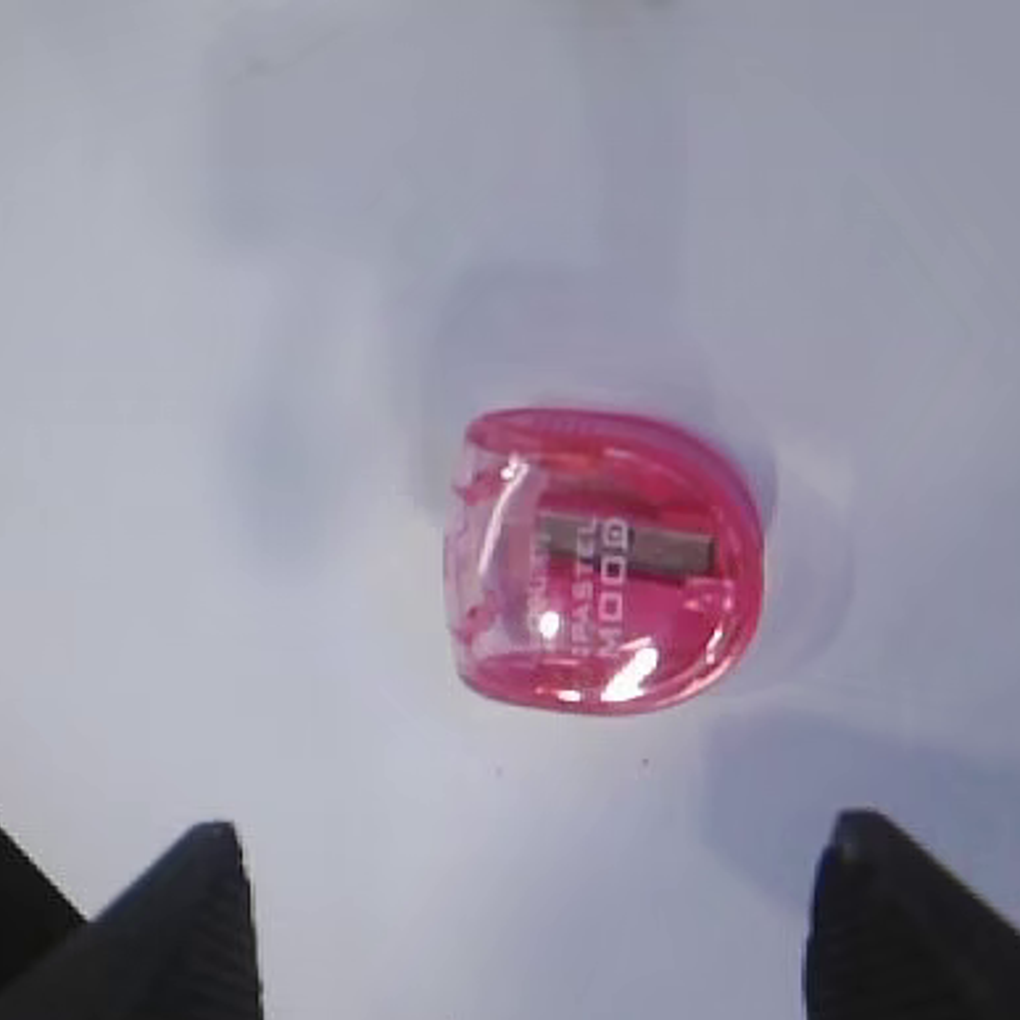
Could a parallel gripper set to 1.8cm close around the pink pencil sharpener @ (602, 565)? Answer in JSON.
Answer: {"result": false}
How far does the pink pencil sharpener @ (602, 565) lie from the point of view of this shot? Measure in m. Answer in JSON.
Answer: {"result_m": 0.161}
